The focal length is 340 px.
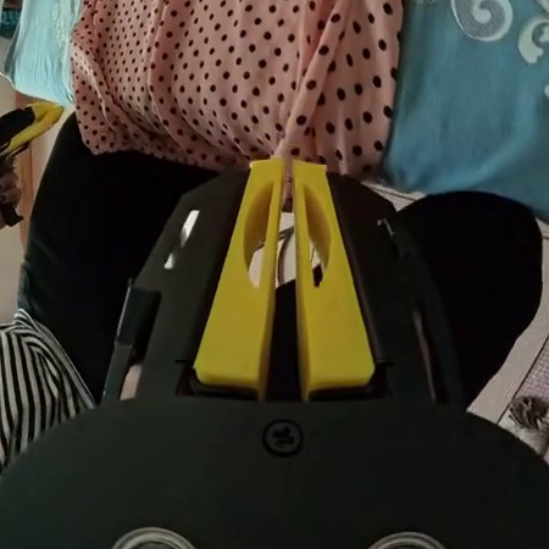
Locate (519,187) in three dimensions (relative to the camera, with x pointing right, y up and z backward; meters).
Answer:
(0.164, 0.048, -0.189)

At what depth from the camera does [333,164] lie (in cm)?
25.3

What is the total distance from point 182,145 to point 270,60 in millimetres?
174

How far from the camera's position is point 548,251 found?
698 millimetres

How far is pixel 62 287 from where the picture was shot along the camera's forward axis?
0.47m

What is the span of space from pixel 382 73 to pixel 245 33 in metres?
0.15

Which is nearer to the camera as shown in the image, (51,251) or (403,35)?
(403,35)

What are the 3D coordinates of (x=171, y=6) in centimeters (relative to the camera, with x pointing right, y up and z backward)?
(-12.7, 30.4, -30.4)

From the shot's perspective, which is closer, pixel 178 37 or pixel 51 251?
pixel 178 37

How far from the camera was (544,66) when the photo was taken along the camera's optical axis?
0.15 m

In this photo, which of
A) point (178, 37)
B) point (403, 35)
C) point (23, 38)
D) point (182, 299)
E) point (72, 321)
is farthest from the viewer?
point (23, 38)

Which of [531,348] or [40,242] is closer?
[40,242]

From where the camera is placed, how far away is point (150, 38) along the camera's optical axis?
35.5 cm

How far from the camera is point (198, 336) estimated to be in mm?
73

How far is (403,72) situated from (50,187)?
0.58m

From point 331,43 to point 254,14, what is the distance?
11.0cm

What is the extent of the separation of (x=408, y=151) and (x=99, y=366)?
1.414ft

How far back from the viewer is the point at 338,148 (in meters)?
0.24

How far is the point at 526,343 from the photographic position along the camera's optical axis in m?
0.80

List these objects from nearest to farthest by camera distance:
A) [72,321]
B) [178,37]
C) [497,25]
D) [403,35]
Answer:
[497,25], [403,35], [178,37], [72,321]

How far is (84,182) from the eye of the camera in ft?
1.63

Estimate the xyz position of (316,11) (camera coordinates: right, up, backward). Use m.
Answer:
(0.033, 0.194, -0.204)

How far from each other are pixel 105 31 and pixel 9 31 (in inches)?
119.56
